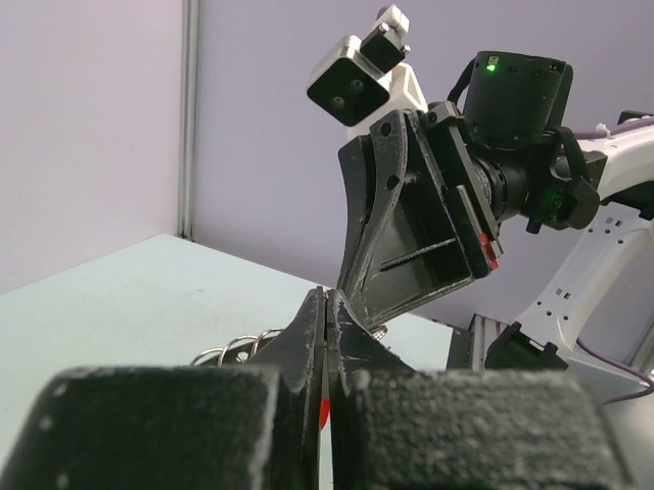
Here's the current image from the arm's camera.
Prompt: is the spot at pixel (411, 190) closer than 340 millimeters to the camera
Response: yes

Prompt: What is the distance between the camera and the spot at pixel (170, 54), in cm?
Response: 84.2 centimeters

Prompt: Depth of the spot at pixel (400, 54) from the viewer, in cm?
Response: 24.2 centimeters

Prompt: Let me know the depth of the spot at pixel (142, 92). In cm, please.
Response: 80.0 centimeters

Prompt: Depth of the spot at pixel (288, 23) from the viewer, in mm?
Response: 805 millimeters

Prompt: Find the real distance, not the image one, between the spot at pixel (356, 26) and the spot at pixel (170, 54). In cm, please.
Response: 39.9 centimeters

